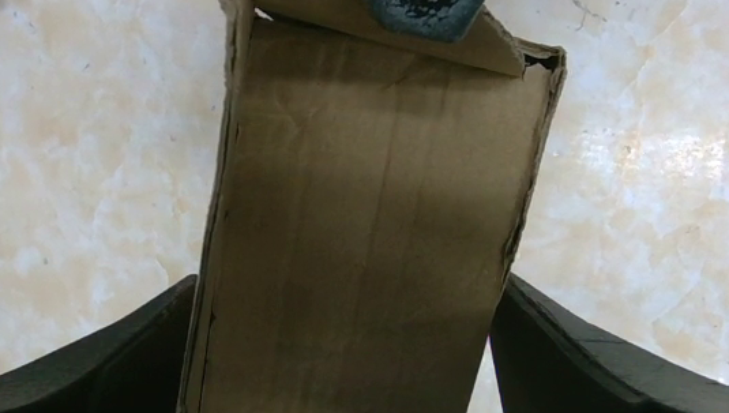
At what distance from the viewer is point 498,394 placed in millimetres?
315

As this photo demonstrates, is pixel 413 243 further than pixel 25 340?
No

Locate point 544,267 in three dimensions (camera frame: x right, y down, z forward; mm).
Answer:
(89, 31, 295)

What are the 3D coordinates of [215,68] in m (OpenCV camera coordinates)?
(-0.081, -0.075, 0.318)

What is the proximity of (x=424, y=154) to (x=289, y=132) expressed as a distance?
0.079 feet

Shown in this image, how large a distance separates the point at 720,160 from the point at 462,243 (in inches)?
8.34

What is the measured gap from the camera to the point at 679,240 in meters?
0.277

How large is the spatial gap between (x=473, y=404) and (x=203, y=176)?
196 millimetres

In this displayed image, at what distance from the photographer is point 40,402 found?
7.2 centimetres

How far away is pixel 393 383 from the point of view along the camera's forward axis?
0.116 m

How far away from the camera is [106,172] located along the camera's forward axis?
1.144ft

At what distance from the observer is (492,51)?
0.331 ft

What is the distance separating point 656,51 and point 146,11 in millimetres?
260

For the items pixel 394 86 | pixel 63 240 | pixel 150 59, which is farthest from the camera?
pixel 63 240

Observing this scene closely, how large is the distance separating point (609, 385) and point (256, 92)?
7.1cm

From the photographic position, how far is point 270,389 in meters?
0.114

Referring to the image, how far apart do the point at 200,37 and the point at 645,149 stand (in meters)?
0.231

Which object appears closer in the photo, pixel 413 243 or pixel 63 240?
pixel 413 243

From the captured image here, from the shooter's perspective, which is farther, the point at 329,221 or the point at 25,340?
the point at 25,340

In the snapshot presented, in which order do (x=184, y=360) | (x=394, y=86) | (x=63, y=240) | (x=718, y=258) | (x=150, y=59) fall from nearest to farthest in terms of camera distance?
(x=394, y=86) → (x=184, y=360) → (x=718, y=258) → (x=150, y=59) → (x=63, y=240)

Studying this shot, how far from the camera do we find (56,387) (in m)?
0.078

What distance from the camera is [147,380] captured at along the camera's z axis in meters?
0.104

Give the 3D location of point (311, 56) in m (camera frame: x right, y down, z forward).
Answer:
(-0.009, -0.025, 0.100)
